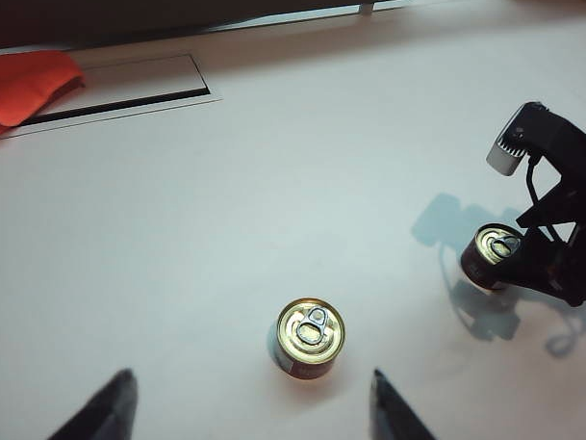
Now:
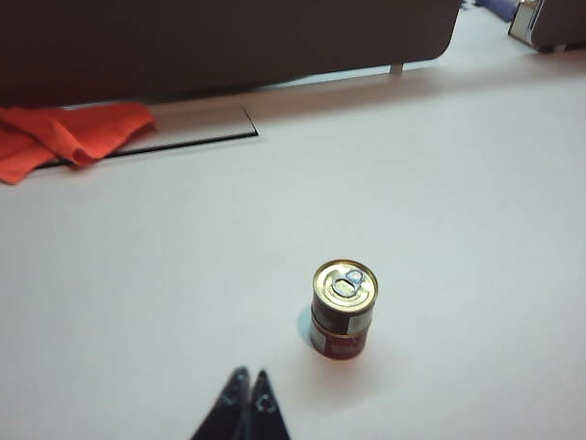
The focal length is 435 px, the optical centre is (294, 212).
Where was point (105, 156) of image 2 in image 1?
[21, 123]
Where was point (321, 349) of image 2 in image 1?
[288, 370]
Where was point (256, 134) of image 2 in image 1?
[207, 91]
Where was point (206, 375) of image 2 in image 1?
[156, 408]
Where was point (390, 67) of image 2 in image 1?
[359, 7]
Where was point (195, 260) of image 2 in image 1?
[139, 260]
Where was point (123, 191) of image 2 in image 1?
[47, 169]
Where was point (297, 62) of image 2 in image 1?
[253, 0]
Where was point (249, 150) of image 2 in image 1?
[199, 113]
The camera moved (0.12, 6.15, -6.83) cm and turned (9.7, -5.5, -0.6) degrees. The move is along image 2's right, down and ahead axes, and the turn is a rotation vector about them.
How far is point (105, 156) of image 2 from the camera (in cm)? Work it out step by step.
In image 1: (21, 123)
Lens distortion: small
Corrected for the turn = (21, 123) rotated by (-9.7, 5.5, 0.6) degrees = (81, 198)
Disparity in y = 198 - 156 = 42 px
Pixels from centre = 198 - 212 = -14 px
Depth = (focal length * move down - pixels from centre * move ahead) / disparity = (435 * 6.15 - (-14) * (-6.83)) / 42 = (2675.25 - 95.62) / 42 = 2579.63 / 42 = 61.4 cm
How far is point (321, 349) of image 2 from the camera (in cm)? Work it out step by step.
In image 1: (288, 370)
Lens distortion: small
Corrected for the turn = (288, 370) rotated by (-9.7, 5.5, 0.6) degrees = (329, 461)
Disparity in y = 461 - 349 = 112 px
Pixels from centre = 461 - 212 = 249 px
Depth = (focal length * move down - pixels from centre * move ahead) / disparity = (435 * 6.15 - 249 * (-6.83)) / 112 = (2675.25 - (-1700.67)) / 112 = 4375.92 / 112 = 39.1 cm
